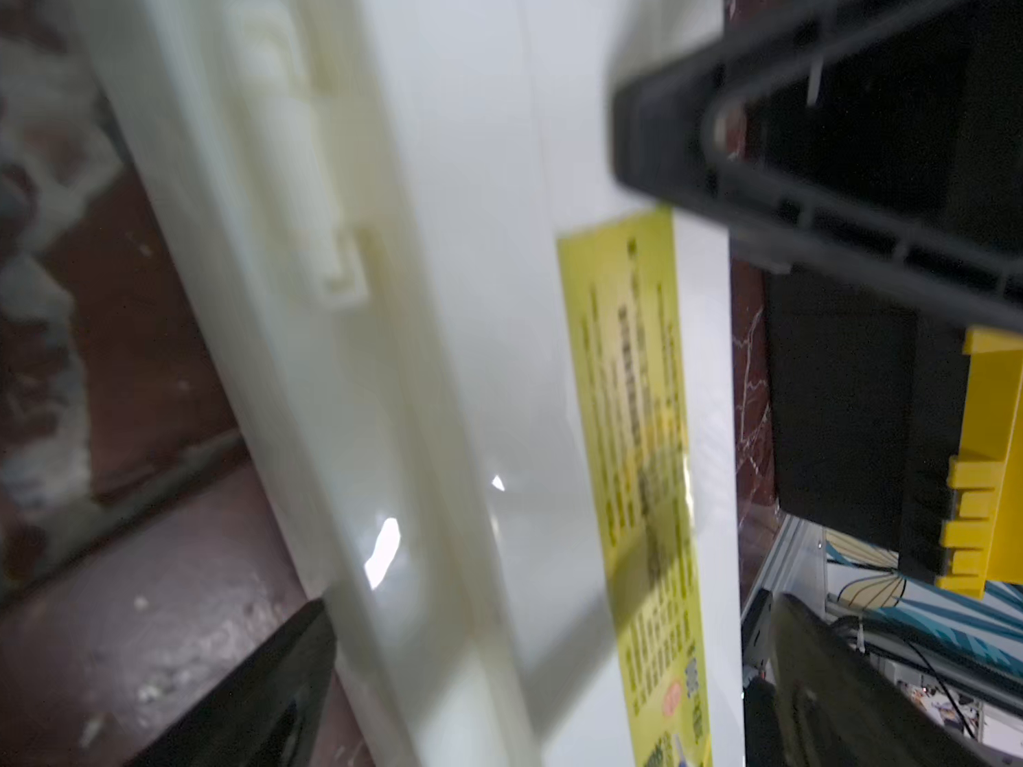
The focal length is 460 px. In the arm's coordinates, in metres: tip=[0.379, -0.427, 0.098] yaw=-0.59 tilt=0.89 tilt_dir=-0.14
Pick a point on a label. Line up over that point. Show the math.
Label: pixel (617, 261)
Going straight down, the gripper lands at: (550, 614)
Gap right in the image ≈ -0.003 m
Gap up in the image ≈ 0.067 m
Image right, in the arm's axes = (cos(yaw), sin(yaw)) = (cos(-0.59), sin(-0.59)) = (0.831, -0.556)
Image up, in the arm's axes = (-sin(yaw), cos(yaw)) = (0.556, 0.831)
Move = gap right × image right + gap up × image up = -0.003 × (0.831, -0.556) + 0.067 × (0.556, 0.831) = (0.035, 0.057) m
New position = tip + move = (0.379, -0.427) + (0.035, 0.057) = (0.414, -0.370) m
Length of the move = √(0.035² + 0.057²) = 0.067 m
Lined up before moving (within 0.02 m)? 0.067 ≥ 0.02, so no
